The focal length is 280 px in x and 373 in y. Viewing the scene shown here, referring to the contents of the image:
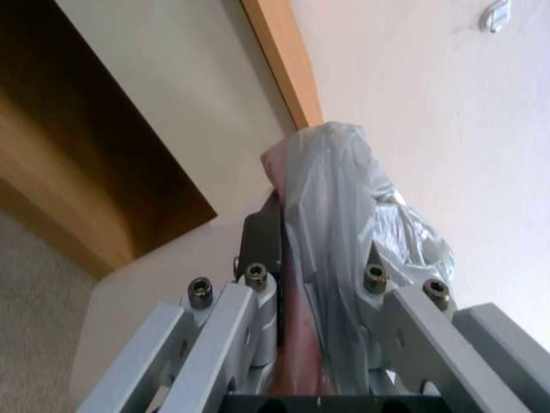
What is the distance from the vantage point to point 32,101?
41.3 centimetres

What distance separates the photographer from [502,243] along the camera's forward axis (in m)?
1.033

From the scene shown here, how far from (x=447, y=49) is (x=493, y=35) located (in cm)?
9.7

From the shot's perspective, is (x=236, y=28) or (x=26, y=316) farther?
(x=26, y=316)

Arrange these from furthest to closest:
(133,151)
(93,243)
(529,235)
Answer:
(529,235)
(133,151)
(93,243)

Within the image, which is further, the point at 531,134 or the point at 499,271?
the point at 499,271

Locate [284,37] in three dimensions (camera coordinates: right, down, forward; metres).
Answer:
(0.010, -0.148, 0.327)

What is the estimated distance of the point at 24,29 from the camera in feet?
1.416

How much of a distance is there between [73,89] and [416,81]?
2.391 feet

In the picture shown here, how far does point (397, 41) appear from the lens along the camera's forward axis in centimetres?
62.6

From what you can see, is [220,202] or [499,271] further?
[499,271]

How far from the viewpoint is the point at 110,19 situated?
25.7cm

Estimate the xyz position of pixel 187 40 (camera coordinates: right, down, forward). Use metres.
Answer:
(-0.085, -0.120, 0.268)

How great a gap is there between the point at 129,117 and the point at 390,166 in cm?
69.5

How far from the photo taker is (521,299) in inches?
46.64

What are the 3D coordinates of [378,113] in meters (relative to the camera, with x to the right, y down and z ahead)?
(0.269, -0.182, 0.728)

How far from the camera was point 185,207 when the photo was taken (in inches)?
21.84

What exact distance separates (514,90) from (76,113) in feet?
3.199

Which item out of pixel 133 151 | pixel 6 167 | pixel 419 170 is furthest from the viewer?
pixel 419 170

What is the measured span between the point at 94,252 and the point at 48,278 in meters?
0.073

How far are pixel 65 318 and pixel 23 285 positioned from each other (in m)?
0.069

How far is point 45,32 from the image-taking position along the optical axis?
462 mm

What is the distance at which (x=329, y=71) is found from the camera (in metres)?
0.661
